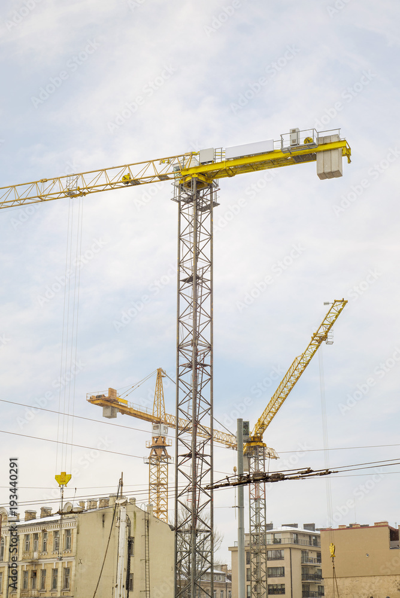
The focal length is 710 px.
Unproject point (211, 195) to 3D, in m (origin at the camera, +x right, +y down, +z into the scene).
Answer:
(0.77, -7.23, 49.56)

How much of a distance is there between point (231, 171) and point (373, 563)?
4497 cm

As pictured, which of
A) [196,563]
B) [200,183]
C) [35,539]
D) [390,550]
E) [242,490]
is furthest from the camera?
[390,550]

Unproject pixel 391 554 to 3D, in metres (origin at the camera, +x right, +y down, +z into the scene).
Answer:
(19.21, 25.56, 71.25)

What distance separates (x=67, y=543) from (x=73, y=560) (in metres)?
1.54

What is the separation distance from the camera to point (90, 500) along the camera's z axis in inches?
2456

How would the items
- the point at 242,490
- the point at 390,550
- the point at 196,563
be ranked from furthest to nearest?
1. the point at 390,550
2. the point at 196,563
3. the point at 242,490

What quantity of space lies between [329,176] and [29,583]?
40.1 metres

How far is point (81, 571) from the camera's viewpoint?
2200 inches

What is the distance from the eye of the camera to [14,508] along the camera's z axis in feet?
152

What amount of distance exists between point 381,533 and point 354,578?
550cm

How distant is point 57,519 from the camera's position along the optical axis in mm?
58250

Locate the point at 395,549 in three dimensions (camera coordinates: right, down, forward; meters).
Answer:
(19.64, 25.17, 71.50)

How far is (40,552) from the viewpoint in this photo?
190 ft

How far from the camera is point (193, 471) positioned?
42281 mm

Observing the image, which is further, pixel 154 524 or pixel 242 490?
pixel 154 524

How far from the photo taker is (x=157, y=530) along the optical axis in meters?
62.8

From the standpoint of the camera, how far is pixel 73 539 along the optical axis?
56.2 metres

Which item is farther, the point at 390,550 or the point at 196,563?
the point at 390,550

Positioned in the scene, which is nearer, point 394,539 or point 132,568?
point 132,568

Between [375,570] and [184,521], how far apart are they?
124 ft

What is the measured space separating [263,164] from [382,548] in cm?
4393

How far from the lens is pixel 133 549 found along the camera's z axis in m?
60.6
